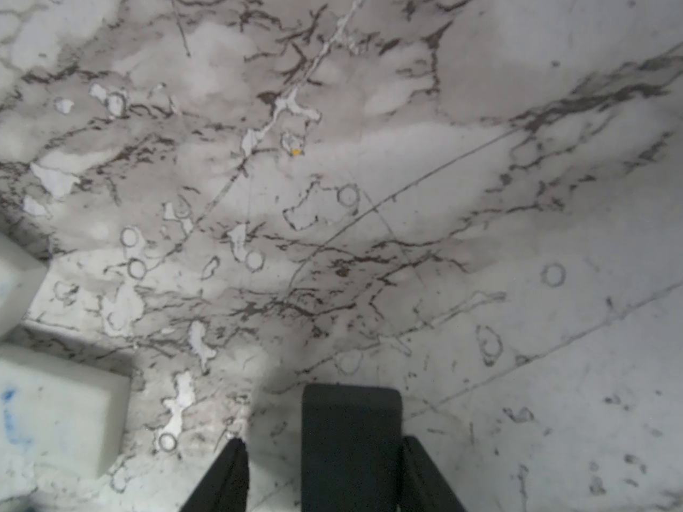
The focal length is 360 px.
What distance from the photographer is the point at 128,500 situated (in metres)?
0.103

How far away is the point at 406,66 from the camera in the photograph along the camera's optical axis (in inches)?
3.48

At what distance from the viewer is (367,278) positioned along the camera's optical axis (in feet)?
0.309

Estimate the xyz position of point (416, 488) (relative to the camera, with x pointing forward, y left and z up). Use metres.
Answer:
(0.078, -0.016, -0.047)

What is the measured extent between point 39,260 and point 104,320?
0.079 ft

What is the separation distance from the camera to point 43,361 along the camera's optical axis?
94 millimetres

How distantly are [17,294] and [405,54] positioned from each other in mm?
116

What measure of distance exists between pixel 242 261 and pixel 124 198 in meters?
0.036

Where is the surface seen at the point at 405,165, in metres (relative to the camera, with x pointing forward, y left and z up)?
(0.091, -0.016, 0.021)

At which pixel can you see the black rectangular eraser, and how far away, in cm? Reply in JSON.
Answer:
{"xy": [347, 481], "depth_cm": 8.7}

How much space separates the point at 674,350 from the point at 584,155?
5.1 centimetres

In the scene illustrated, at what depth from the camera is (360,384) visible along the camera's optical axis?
0.319ft

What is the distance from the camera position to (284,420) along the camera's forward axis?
0.325 feet

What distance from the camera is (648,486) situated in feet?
0.320

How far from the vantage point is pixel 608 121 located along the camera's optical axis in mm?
88
